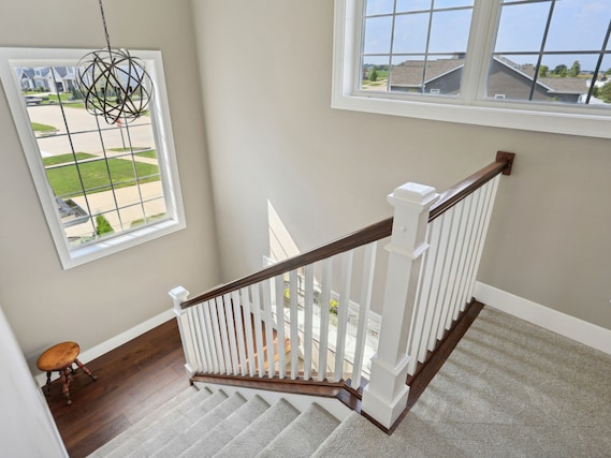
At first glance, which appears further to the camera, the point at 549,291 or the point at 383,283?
the point at 383,283

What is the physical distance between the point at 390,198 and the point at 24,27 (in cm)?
322

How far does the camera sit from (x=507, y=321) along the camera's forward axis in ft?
6.95

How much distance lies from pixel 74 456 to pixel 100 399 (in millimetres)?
555

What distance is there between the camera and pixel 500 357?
1861 millimetres

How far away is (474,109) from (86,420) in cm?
402

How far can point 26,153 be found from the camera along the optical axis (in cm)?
293

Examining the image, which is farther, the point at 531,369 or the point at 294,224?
the point at 294,224

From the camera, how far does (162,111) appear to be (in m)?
3.65

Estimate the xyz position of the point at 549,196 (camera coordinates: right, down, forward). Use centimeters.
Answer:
(132, -17, 190)

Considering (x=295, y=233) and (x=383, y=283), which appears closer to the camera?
(x=383, y=283)

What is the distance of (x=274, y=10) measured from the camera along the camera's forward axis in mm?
2851

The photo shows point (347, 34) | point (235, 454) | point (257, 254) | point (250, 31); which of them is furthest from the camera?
point (257, 254)

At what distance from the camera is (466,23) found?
81.2 inches

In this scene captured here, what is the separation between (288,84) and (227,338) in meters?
2.10

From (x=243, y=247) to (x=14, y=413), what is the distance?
2983 millimetres

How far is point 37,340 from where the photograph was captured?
3.43m

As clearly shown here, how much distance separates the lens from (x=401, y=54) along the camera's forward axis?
240 centimetres

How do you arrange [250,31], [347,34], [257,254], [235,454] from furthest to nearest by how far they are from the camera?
[257,254]
[250,31]
[347,34]
[235,454]

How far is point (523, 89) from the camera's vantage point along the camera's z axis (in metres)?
1.96

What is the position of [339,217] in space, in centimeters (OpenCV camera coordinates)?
(29, -10, 301)

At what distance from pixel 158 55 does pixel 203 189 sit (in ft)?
4.81

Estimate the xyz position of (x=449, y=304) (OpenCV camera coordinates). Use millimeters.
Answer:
(769, 401, 1880)
